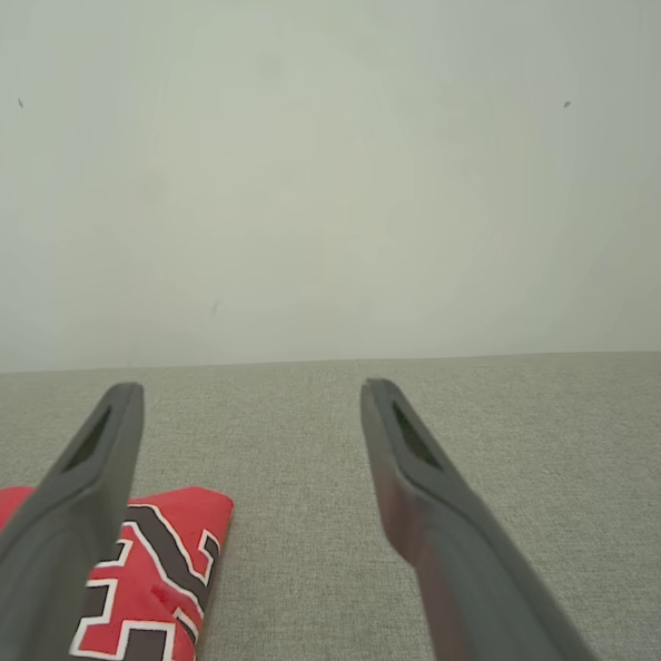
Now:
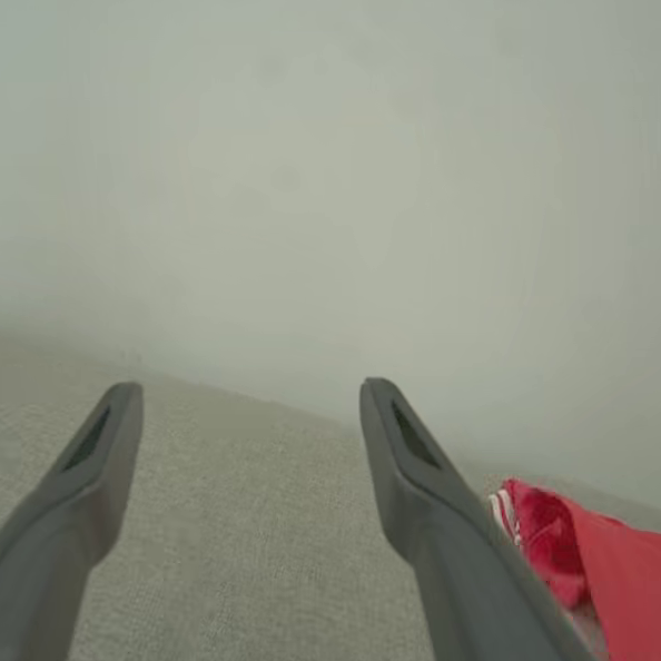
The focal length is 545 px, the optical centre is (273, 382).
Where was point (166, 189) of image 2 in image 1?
[193, 229]
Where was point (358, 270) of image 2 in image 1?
[359, 246]
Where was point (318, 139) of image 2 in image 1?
[300, 156]
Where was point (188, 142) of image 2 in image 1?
[202, 188]
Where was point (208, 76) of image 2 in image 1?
[205, 134]
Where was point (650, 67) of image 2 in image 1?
[529, 29]
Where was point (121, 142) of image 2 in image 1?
[150, 203]
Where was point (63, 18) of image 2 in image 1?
[85, 124]
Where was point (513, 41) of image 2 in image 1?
[423, 42]
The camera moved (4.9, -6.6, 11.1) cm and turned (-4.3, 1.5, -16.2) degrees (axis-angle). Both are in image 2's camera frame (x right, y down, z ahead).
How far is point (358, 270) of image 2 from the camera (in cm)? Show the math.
Same point in image 1: (359, 246)
Lens distortion: small
Without the rotation = (359, 246) rotated by (4.3, -1.5, 16.2) degrees = (387, 231)
Shift in y = 231 − 270 = -39 px
Pixels from centre = 231 − 382 = -151 px
Depth = (focal length × move down − pixels from centre × move ahead) / shift = (545 × (-6.6) − (-151) × 11.1) / (-39) = (-3597 − (-1676.1)) / (-39) = -1920.9 / (-39) = 49.3 cm
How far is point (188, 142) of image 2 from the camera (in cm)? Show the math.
Same point in image 1: (202, 188)
Lens distortion: small
Without the rotation = (202, 188) rotated by (4.3, -1.5, 16.2) degrees = (250, 126)
Shift in x = 250 − 188 = 62 px
Pixels from centre = 250 − 273 = -23 px
Depth = (focal length × move right − pixels from centre × move ahead) / shift = (545 × 4.9 − (-23) × 11.1) / 62 = (2670.5 − (-255.3)) / 62 = 2925.8 / 62 = 47.2 cm
